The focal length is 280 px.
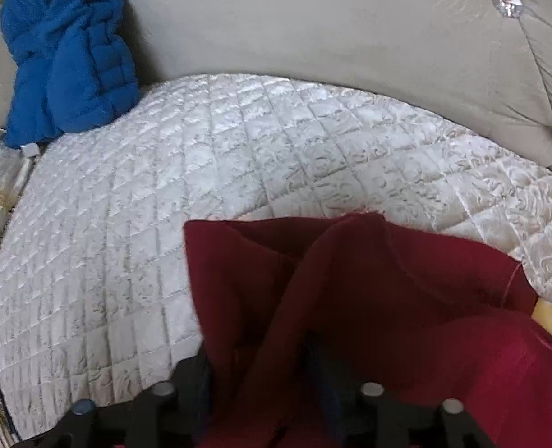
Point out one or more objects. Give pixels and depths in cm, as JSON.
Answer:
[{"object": "bedspread", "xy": [188, 182], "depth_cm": 23.2}, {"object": "red garment", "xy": [412, 318], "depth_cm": 11.8}]

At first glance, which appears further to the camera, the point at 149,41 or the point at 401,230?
the point at 149,41

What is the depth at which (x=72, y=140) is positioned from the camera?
382 millimetres

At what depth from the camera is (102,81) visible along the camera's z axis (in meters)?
0.297

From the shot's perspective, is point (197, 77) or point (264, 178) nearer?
point (264, 178)

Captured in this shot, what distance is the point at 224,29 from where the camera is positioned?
0.270m

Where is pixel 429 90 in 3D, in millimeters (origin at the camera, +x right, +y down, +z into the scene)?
(135, -123, 197)

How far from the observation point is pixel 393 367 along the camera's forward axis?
0.109 meters

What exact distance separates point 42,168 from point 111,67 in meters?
0.263

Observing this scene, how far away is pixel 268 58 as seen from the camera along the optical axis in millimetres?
282

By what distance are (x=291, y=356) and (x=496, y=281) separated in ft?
0.403

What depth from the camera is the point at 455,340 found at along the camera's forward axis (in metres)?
0.106

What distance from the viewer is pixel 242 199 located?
20.8 centimetres

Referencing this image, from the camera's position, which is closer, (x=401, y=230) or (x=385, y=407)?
(x=385, y=407)

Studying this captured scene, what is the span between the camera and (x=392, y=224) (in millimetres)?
152

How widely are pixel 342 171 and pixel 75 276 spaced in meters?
0.267

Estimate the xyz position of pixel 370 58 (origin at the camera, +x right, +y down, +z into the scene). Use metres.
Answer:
(0.086, -0.156, 0.211)

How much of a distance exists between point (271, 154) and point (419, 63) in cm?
15.5
